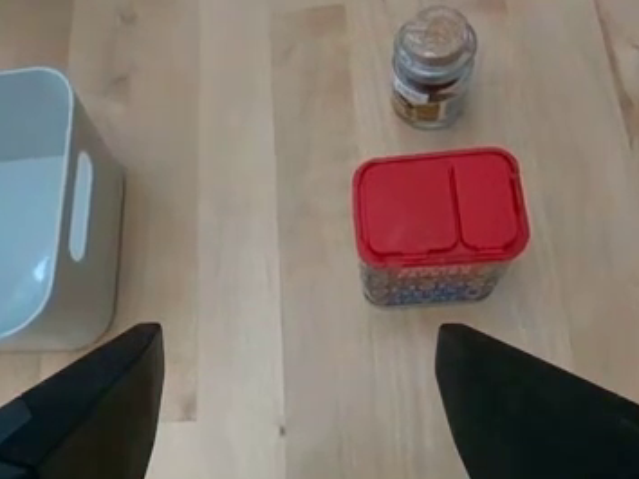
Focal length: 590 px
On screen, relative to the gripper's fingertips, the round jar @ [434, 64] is higher.
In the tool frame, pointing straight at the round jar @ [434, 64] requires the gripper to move up.
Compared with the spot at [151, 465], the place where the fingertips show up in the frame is higher.
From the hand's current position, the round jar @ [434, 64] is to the right.
